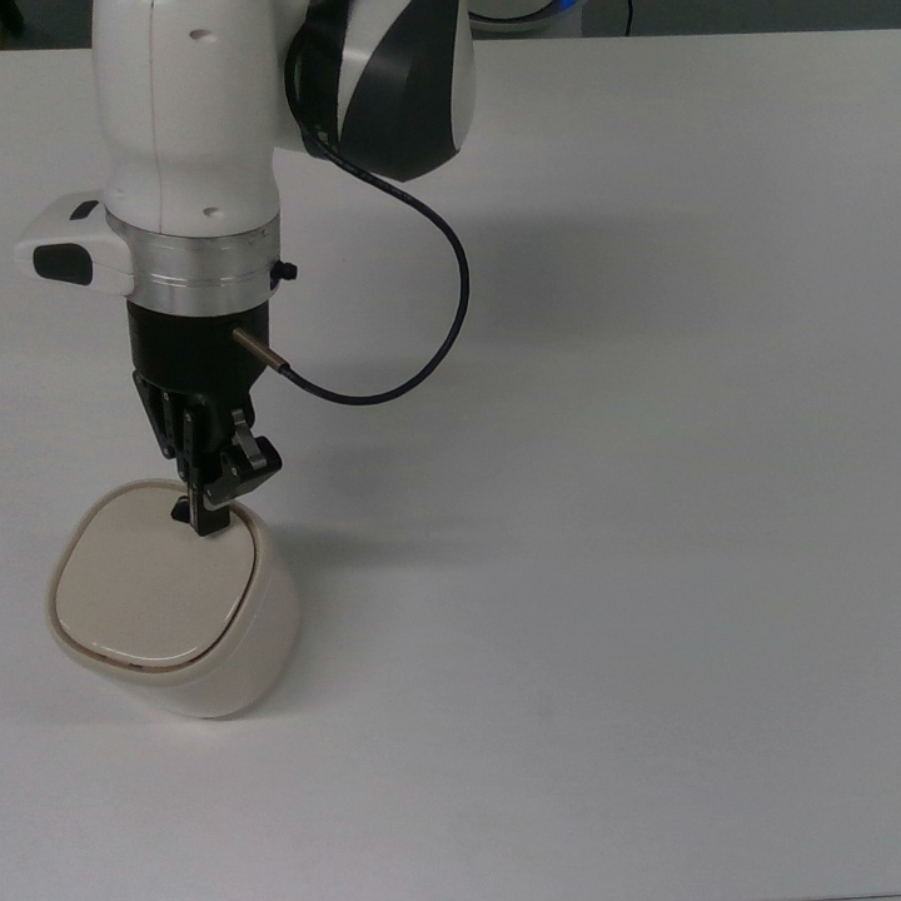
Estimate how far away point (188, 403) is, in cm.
65.8
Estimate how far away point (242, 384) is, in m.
0.634
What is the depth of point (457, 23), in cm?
60.8
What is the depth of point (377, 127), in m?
0.600
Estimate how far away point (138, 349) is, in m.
0.618
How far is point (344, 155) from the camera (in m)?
0.633
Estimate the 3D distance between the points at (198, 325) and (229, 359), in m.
0.026
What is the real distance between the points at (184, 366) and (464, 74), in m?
0.222
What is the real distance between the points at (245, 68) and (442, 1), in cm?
12.7
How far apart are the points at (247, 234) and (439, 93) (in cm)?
12.8
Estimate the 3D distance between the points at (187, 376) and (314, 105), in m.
0.163
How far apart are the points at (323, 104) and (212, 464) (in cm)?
22.8
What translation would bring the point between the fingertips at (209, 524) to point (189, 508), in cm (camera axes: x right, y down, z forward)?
-0.8, -1.1, -1.5
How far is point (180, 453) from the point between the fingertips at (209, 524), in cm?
6.4
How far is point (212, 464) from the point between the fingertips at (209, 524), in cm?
6.6
